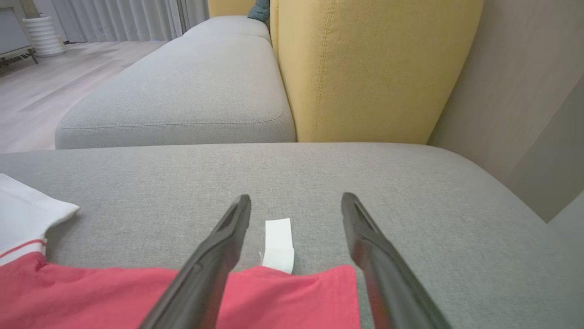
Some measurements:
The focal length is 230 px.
Q: Depth of the hem seen at <345, 298> from the viewer?
(A) 25.2cm (B) 9.5cm (C) 15.5cm
A: (C)
Q: Depth of pixel <441, 207> from the viewer?
(A) 43.6cm (B) 71.1cm (C) 26.8cm (D) 115.9cm
A: (C)
Q: Depth of pixel <88, 49> from the viewer?
(A) 260.5cm (B) 139.3cm
A: (A)
Q: Depth of pixel <68, 18> from the viewer?
(A) 84.9cm (B) 184.7cm (C) 272.5cm (D) 125.3cm
A: (C)
Q: Depth of pixel <118, 34> from the viewer?
(A) 639.1cm (B) 135.5cm (C) 294.2cm
A: (C)
